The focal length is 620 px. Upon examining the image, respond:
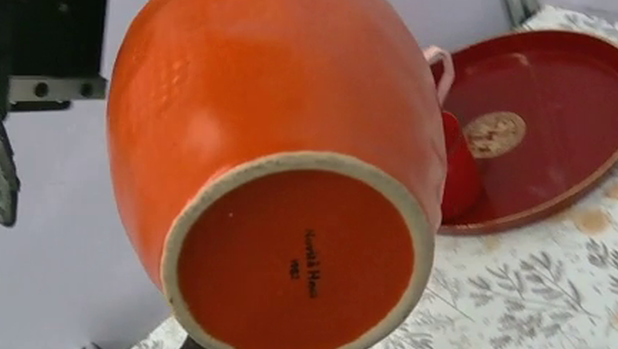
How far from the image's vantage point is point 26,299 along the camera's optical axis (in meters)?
0.72

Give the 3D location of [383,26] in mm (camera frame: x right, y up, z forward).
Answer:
(12, 24, 104)

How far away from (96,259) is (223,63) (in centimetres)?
70.9

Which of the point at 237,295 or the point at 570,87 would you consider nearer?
the point at 237,295

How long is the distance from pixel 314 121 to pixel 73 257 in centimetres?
71.5

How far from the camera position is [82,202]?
2.315ft

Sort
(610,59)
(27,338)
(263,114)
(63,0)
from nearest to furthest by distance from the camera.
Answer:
1. (263,114)
2. (63,0)
3. (610,59)
4. (27,338)

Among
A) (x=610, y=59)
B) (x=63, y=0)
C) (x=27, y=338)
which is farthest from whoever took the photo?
(x=27, y=338)

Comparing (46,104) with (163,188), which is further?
(46,104)

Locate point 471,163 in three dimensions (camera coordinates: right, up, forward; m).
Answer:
(0.161, 0.010, 0.636)

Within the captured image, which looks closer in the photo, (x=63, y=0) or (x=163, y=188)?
(x=163, y=188)

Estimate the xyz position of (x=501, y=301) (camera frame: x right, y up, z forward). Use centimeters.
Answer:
(17.2, -11.5, 55.9)

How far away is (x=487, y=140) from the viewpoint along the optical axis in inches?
27.78

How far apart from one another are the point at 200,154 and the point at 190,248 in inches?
0.49

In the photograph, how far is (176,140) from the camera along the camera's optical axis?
0.08m

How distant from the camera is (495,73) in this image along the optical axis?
78.4 centimetres

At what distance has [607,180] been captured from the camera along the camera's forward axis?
0.60 metres

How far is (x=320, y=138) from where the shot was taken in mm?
79

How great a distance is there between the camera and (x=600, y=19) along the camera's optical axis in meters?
0.77

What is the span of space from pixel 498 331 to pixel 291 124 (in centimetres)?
50.9

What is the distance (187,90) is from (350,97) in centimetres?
2.3

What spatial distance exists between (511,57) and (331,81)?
75.3cm

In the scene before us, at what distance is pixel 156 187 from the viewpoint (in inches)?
3.28
